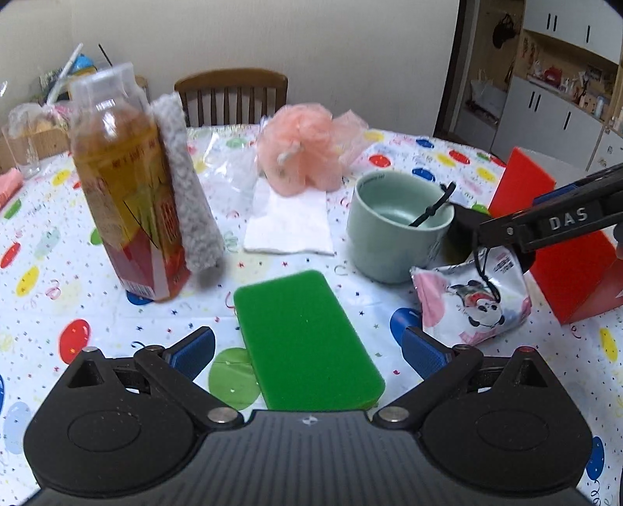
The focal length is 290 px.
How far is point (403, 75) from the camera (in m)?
0.980
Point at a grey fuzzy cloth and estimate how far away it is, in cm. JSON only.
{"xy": [190, 186], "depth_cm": 18.3}
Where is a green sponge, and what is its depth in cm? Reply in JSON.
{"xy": [304, 334], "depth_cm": 17.7}
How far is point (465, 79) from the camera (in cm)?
211.1
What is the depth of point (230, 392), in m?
0.173
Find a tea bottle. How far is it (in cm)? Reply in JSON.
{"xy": [124, 186], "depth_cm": 14.7}
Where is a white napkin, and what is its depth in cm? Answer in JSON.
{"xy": [292, 222], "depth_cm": 29.6}
